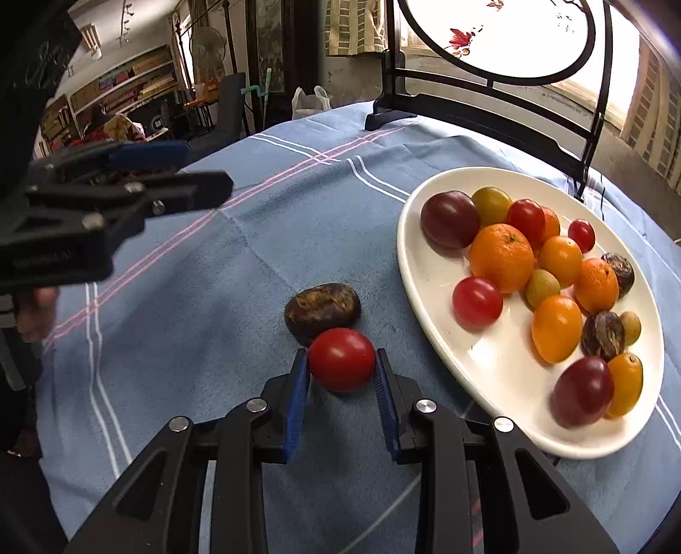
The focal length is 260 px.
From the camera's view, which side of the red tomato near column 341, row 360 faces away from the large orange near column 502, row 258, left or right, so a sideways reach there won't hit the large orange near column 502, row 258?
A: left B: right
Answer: A
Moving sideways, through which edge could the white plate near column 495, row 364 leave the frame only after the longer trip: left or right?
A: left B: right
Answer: A
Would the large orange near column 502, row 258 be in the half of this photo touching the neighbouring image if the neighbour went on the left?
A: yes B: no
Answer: B
